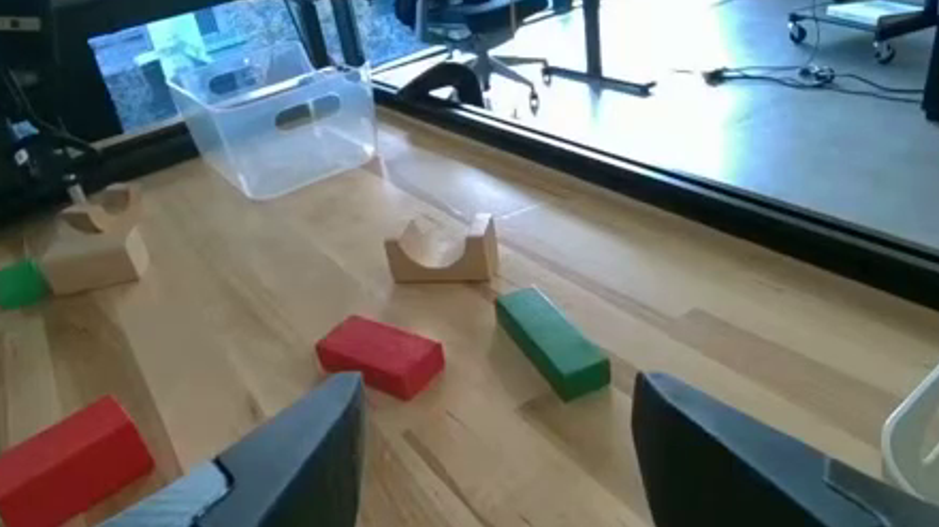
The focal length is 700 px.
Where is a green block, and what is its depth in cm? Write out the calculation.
Position in the image: (568, 357)
Edges: (532, 361), (571, 322)
Span in pixels = √((571 - 532)² + (361 - 322)²) = 55 px
Real span ≈ 2.7 cm
Depth = focal length · real span / span in pixels = 700 · 2.7 / 55 = 34.4 cm
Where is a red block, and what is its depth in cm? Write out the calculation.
Position in the image: (84, 457)
Edges: (43, 431), (88, 506)
Span in pixels = √((88 - 43)² + (506 - 431)²) = 87 px
Real span ≈ 3.9 cm
Depth = focal length · real span / span in pixels = 700 · 3.9 / 87 = 31.4 cm
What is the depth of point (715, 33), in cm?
379.7
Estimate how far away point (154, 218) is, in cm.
58.3
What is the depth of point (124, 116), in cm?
100.1
